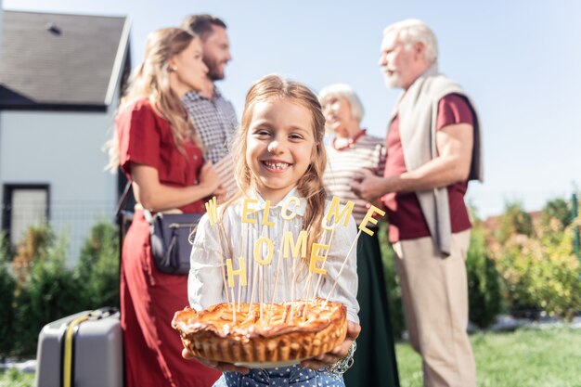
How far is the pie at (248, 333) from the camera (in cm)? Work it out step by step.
Opposite edges: (173, 328), (346, 320)
Real span ~ 38.6 cm
Apparent span = sqrt((346 - 173)**2 + (328 - 320)**2) = 173 px
Focal length ~ 560 px
Depth = focal length * real span / apparent span = 560 * 38.6 / 173 = 124.9 cm
